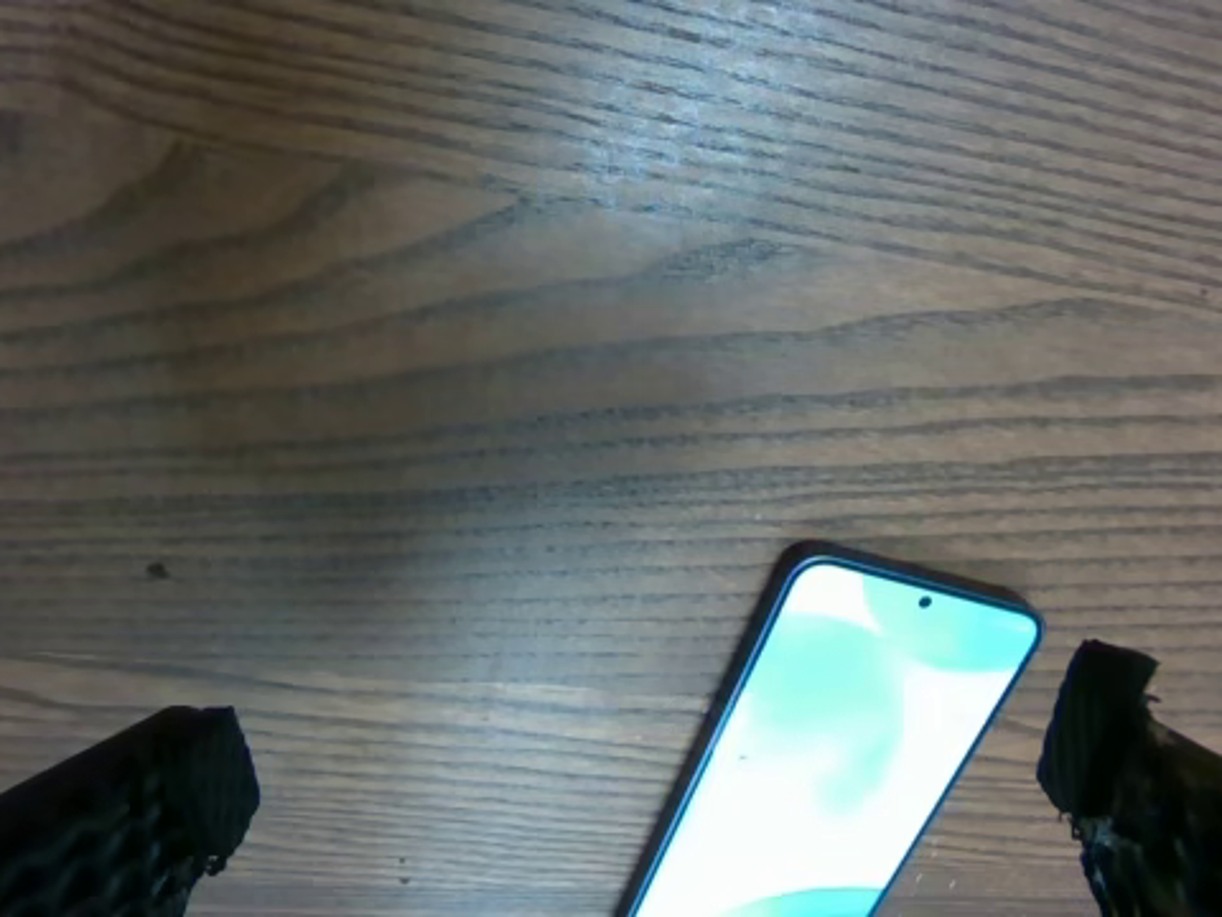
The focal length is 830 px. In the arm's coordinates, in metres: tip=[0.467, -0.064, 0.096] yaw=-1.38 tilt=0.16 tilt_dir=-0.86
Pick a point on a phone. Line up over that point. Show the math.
Phone: at (887, 648)
Going straight down, the gripper lands at: (554, 446)
Offset right in the image ≈ 0.084 m
Offset up in the image ≈ -0.055 m
Image right, in the arm's axes = (cos(yaw), sin(yaw)) = (cos(-1.38), sin(-1.38)) = (0.190, -0.982)
Image up, in the arm's axes = (-sin(yaw), cos(yaw)) = (0.982, 0.190)
Move = offset right × image right + offset up × image up = 0.084 × (0.190, -0.982) + (-0.055) × (0.982, 0.190) = (-0.038, -0.093) m
Goal = tip + move = (0.467, -0.064) + (-0.038, -0.093) = (0.429, -0.157) m
Length of the move = √((-0.038)² + (-0.093)²) = 0.100 m
Lined up before moving (within 0.02 m)? 0.100 ≥ 0.02, so no
